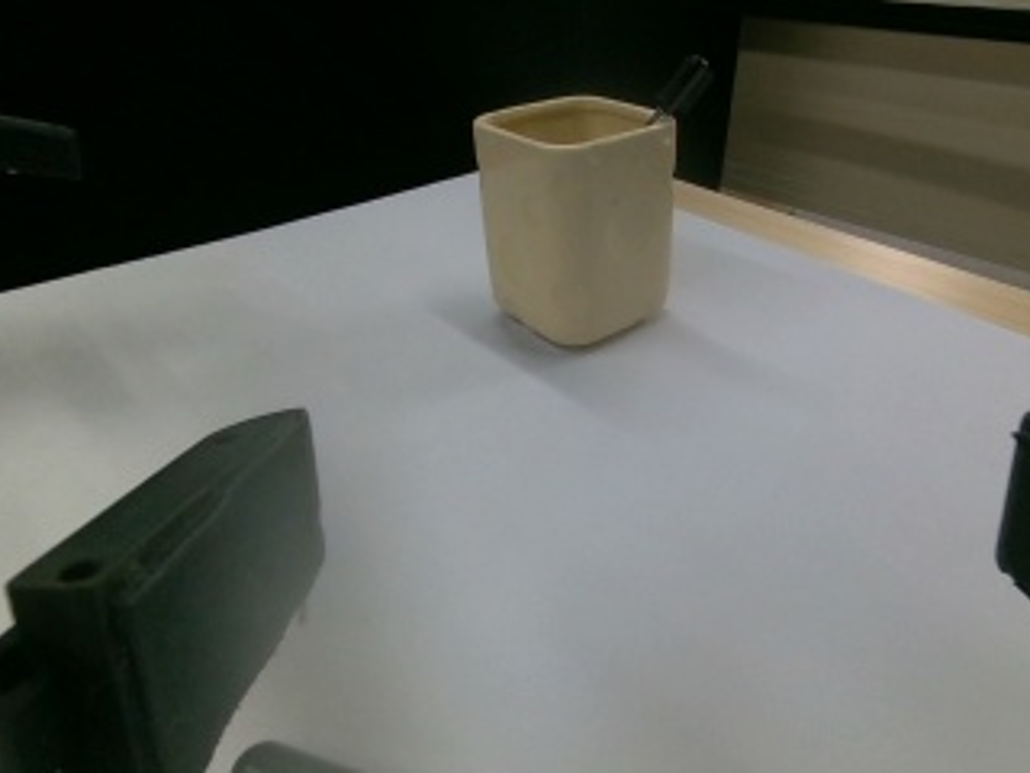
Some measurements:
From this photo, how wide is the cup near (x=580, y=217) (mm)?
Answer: Probably around 97 millimeters.
